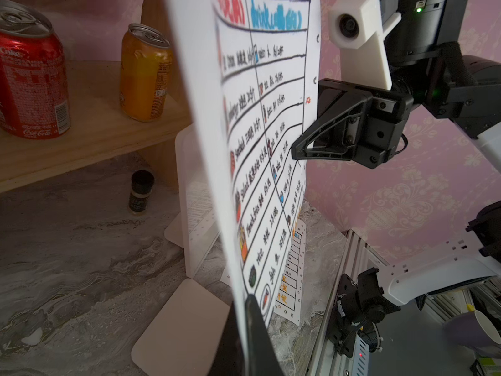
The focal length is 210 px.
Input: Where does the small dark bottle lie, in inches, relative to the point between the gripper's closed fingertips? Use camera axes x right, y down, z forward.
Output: [-7.8, -2.4, 12.6]
